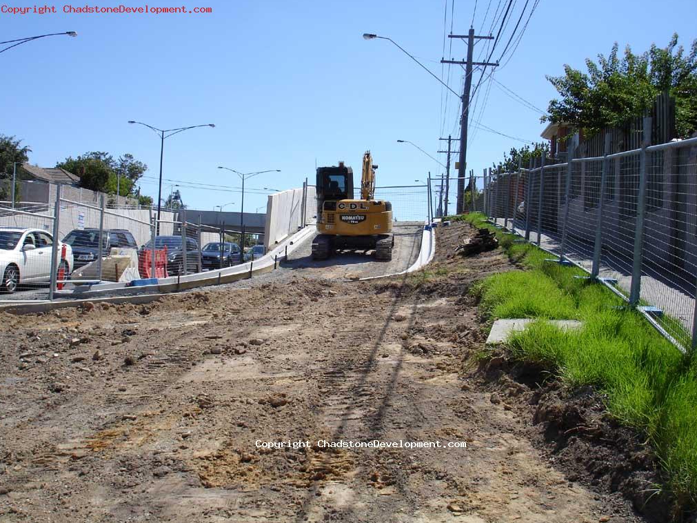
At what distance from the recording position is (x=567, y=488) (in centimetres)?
428

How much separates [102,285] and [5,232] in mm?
2572

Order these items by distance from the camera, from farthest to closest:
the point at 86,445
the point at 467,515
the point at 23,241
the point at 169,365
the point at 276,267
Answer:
the point at 276,267
the point at 23,241
the point at 169,365
the point at 86,445
the point at 467,515

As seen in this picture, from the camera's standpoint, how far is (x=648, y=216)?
11.4m

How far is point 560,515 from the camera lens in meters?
3.95

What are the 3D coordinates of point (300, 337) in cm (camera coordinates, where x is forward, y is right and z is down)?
(897, -65, 102)

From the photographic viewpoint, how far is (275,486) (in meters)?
4.52

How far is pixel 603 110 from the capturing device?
19637mm

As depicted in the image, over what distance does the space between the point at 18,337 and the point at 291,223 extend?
18512 mm

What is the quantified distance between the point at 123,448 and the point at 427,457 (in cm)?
238

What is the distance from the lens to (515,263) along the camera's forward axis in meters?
12.0

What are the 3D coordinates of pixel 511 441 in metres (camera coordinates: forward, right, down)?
(5.03, 1.24, 1.37)

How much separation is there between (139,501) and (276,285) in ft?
33.5

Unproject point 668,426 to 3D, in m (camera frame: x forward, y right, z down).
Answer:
(4.09, 1.97, 1.02)

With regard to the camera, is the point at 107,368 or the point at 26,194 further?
the point at 26,194

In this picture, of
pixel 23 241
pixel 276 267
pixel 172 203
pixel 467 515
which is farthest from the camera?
pixel 172 203

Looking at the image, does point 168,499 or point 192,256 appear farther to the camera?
point 192,256

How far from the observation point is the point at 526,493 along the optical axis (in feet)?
13.9

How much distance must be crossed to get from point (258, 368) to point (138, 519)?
3.37 metres

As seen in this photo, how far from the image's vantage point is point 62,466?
498 centimetres

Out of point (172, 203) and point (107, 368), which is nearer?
point (107, 368)

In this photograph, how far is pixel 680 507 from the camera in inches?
141

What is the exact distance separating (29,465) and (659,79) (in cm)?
2105
